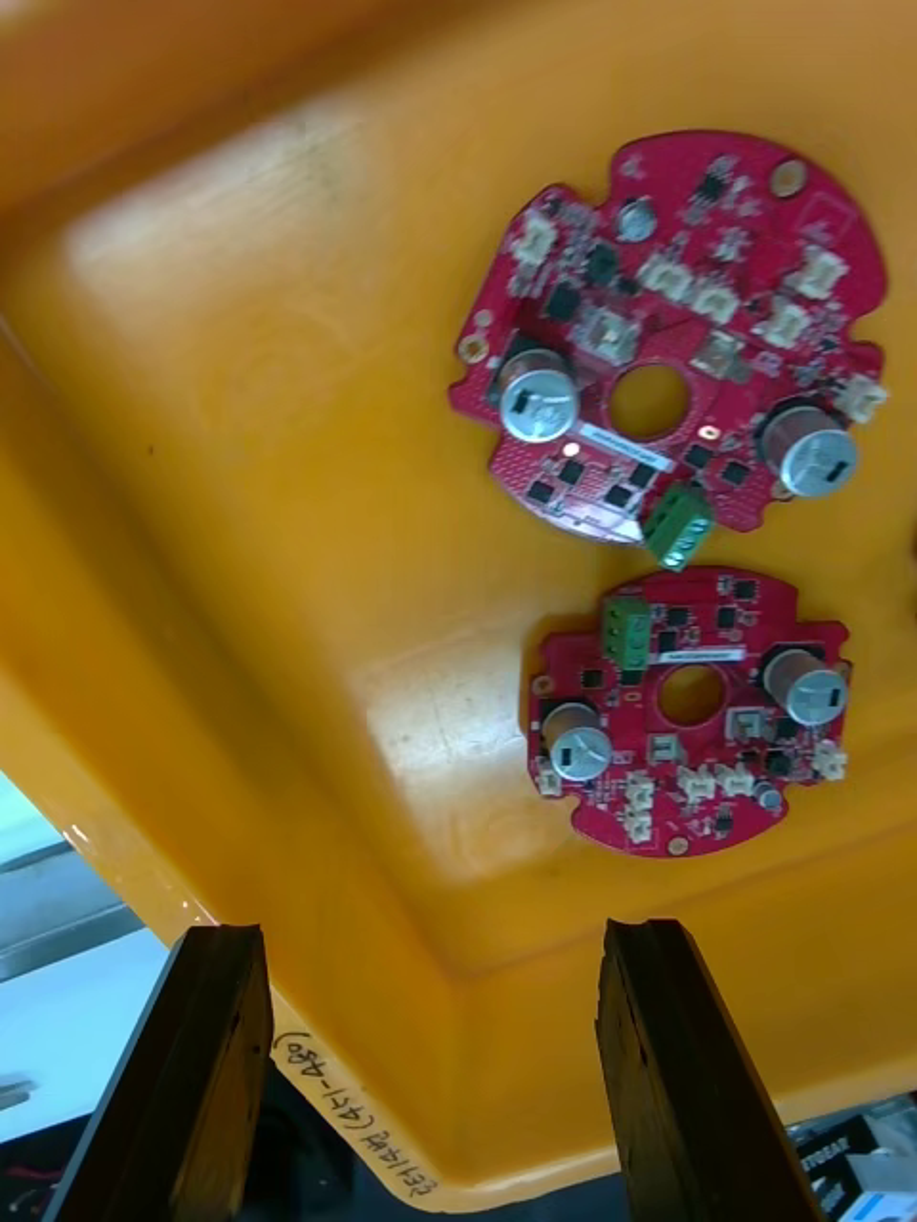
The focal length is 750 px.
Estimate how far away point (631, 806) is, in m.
0.22
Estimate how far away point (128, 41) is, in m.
0.11
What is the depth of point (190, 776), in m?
0.17
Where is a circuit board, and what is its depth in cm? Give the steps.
Pixel: (606, 701)
Endpoints: (530, 712), (843, 712)
Size in pixels = 843 - 530 = 313 px
Real size ≈ 8.2 cm
Depth = focal length · real size / size in pixels = 750 · 8.2 / 313 = 19.6 cm
